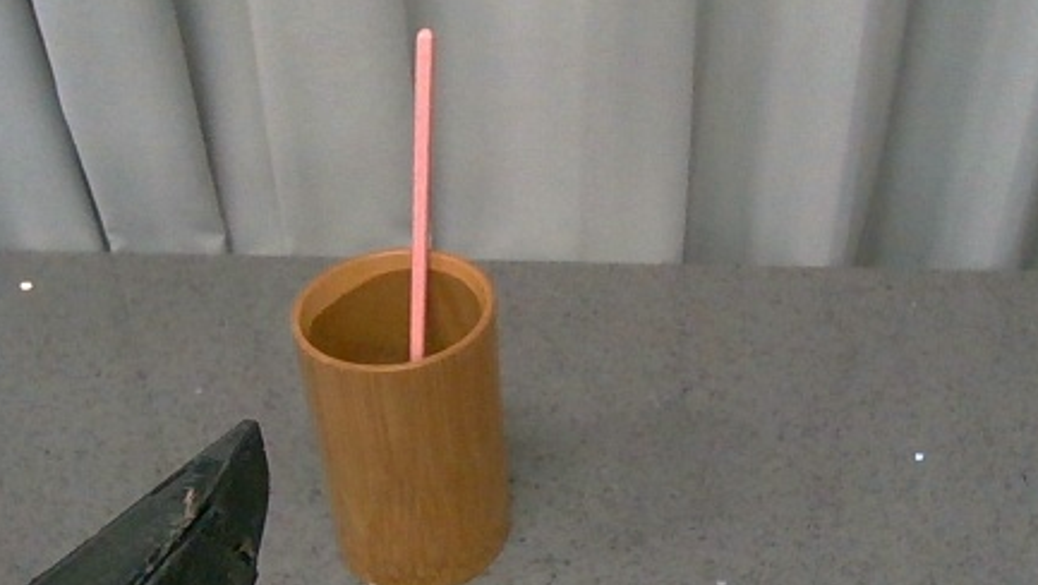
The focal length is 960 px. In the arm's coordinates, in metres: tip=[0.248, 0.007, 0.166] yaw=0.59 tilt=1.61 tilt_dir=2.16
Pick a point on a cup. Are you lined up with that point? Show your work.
Cup: at (413, 454)
Spot straight below the gripper: below the picture
Gap right in the picture: about -0.071 m
Gap up in the picture: about 0.211 m
Picture right, in the arm's axes = (cos(yaw), sin(yaw)) = (cos(0.59), sin(0.59)) = (0.831, 0.556)
Picture up, in the arm's axes = (-sin(yaw), cos(yaw)) = (-0.556, 0.831)
Move = gap right * picture right + gap up * picture up = -0.071 * (0.831, 0.556) + 0.211 * (-0.556, 0.831) = (-0.176, 0.136) m
Target = tip + move = (0.248, 0.007) + (-0.176, 0.136) = (0.072, 0.143) m
Distance to move = sqrt((-0.176)^2 + 0.136^2) = 0.222 m
Lined up (within 0.02 m)? 0.222 >= 0.02, so no
